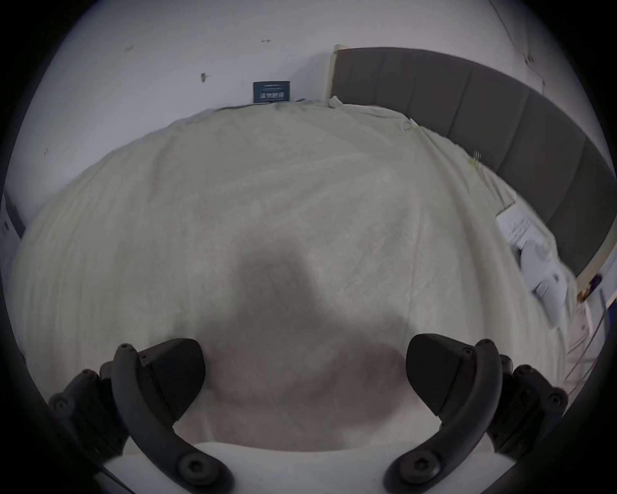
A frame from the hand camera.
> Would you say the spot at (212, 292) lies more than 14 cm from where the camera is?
nope
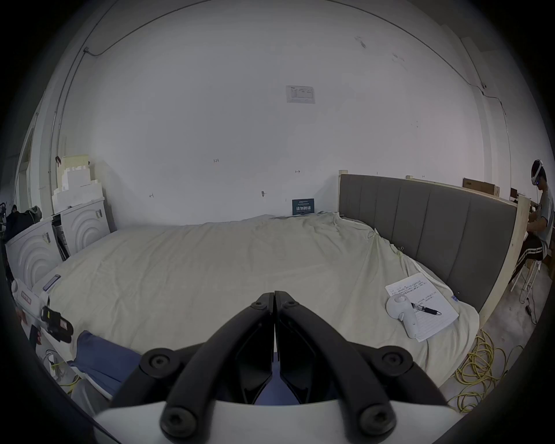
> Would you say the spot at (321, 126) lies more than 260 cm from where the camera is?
nope
